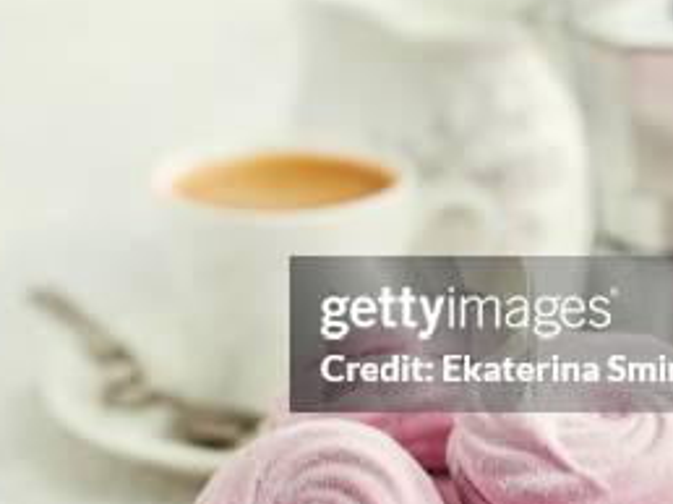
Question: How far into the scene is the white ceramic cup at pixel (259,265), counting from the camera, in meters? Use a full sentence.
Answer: The z-distance from the camera to the white ceramic cup at pixel (259,265) is 0.808 meters.

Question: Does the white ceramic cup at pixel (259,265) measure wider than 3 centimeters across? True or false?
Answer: True.

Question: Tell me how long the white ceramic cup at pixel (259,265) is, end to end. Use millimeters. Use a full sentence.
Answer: Based on the photo, the length of the white ceramic cup at pixel (259,265) is estimated at 98 millimeters.

